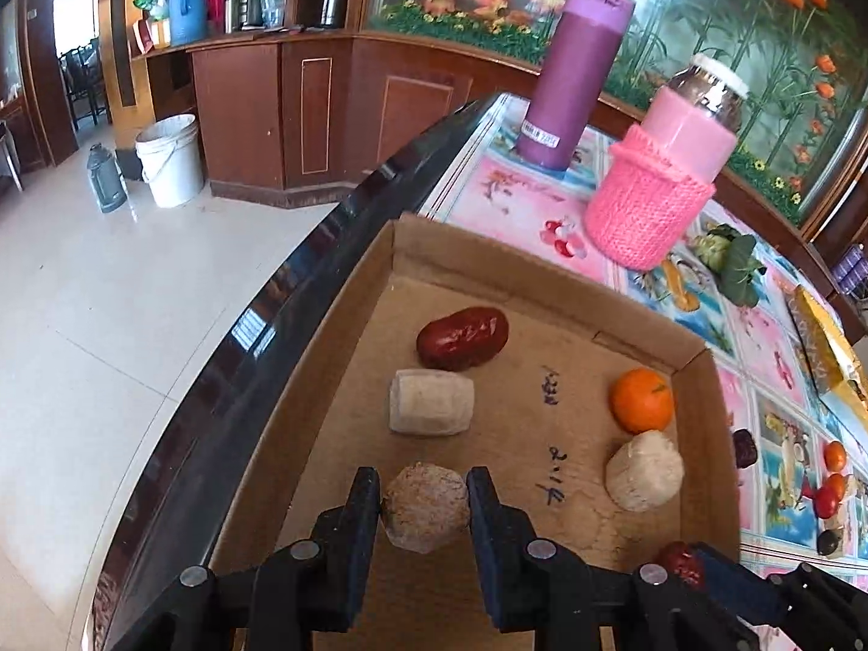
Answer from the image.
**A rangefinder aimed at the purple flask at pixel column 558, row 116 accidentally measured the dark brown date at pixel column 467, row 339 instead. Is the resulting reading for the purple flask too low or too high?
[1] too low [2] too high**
[1]

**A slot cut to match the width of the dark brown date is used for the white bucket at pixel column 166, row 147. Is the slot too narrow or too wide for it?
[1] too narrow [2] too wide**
[1]

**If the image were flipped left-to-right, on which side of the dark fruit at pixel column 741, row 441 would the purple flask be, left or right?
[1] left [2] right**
[2]

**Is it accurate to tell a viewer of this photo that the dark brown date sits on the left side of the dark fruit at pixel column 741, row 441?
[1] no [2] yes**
[2]

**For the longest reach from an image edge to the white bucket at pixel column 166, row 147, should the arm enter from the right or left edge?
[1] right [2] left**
[1]

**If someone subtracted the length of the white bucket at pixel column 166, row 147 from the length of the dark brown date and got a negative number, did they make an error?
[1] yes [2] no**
[2]

